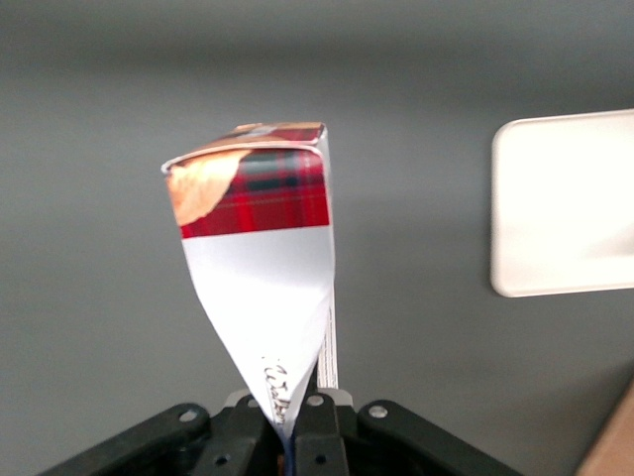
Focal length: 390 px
(1) depth from camera for the spot at pixel (x=555, y=341)
In metres, please.
Solution: 0.621 m
(2) Please determine whether the box at (x=263, y=288) is closer to the camera than the spot at pixel (x=169, y=46). Return a boolean.
Solution: true
(3) How far is the spot at pixel (x=76, y=459) from where the picture was taken? In metres, please.
Solution: 0.092 m
